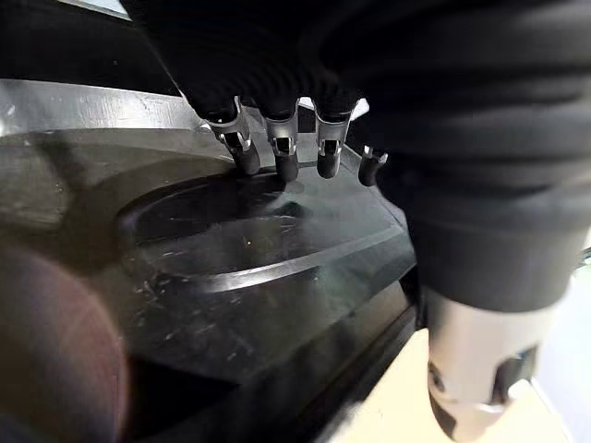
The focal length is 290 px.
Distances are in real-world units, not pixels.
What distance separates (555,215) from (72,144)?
0.18 m

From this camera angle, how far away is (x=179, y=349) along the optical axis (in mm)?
103

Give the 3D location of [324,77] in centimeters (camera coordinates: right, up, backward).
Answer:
(0.6, 4.1, -7.4)

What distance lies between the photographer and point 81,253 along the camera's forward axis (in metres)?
0.10

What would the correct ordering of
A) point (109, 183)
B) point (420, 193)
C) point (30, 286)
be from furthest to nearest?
point (109, 183)
point (30, 286)
point (420, 193)

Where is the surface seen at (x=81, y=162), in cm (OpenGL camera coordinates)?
(-9.8, 3.4, -13.0)

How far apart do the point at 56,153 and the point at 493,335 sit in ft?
0.57

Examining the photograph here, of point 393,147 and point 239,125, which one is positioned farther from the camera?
point 239,125

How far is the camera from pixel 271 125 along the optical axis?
0.426 feet

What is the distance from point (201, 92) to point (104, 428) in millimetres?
98

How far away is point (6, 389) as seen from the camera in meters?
0.08

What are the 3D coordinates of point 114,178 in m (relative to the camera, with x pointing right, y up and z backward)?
(-0.085, 0.027, -0.131)

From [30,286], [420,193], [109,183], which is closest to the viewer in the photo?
[420,193]

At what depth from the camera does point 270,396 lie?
10.0 centimetres

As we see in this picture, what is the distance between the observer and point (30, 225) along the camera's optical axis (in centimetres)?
10.4

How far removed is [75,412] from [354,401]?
8.8 cm

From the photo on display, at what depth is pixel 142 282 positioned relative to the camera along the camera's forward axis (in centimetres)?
10.8

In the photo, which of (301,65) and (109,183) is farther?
(109,183)

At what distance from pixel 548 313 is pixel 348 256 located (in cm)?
10.3

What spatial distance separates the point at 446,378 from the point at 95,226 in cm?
13.4

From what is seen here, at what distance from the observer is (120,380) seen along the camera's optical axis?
3.43 inches

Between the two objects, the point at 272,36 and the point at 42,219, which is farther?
the point at 42,219

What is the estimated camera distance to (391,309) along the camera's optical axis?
0.15 meters
